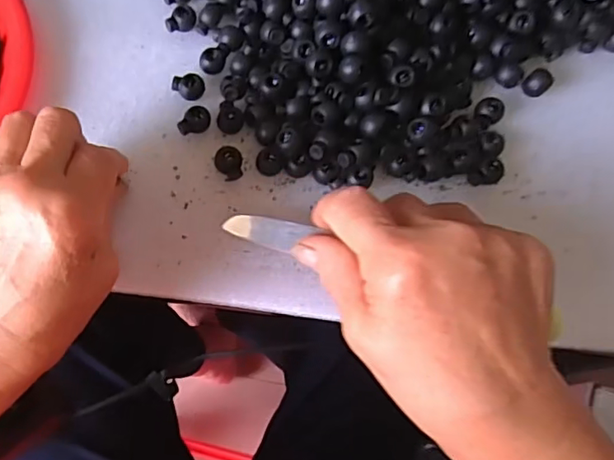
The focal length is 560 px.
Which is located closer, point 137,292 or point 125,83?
point 137,292

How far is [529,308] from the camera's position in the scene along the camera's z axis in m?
0.255

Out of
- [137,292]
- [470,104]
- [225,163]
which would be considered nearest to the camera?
[137,292]

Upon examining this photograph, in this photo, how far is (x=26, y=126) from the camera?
25.2cm

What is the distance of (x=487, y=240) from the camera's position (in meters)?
0.246

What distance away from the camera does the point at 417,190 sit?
1.145 feet

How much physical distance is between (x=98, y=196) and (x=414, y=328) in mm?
146

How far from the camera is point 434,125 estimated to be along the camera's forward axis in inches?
13.54

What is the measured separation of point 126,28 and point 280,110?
118 mm

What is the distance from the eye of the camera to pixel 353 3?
0.331 metres

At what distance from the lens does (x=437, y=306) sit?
9.26 inches

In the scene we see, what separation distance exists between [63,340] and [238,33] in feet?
0.706

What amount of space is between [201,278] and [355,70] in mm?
140

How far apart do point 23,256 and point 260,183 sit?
0.150 meters

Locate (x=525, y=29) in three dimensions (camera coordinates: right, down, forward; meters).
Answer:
(0.121, -0.116, 0.373)

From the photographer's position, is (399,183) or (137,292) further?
(399,183)

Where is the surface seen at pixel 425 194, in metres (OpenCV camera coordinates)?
(0.064, -0.019, 0.348)

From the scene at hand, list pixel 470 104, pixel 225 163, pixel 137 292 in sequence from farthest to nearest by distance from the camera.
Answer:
pixel 470 104
pixel 225 163
pixel 137 292

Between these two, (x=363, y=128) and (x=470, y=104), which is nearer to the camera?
(x=363, y=128)

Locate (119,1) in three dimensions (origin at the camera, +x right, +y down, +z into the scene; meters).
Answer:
(-0.124, -0.149, 0.357)

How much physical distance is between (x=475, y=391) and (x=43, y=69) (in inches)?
11.50

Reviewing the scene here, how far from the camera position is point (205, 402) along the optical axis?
95.8cm

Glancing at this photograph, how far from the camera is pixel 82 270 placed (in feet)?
0.759
